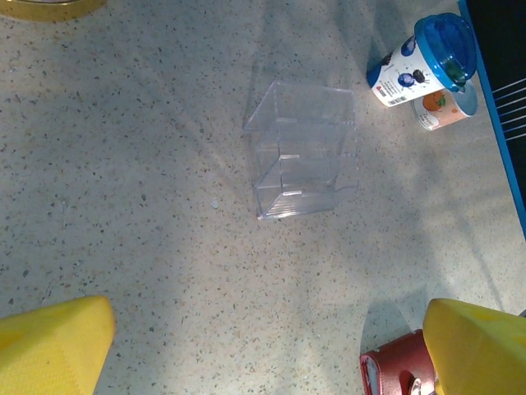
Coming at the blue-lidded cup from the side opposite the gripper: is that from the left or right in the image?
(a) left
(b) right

b

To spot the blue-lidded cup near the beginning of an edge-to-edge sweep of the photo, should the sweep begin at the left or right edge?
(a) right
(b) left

a

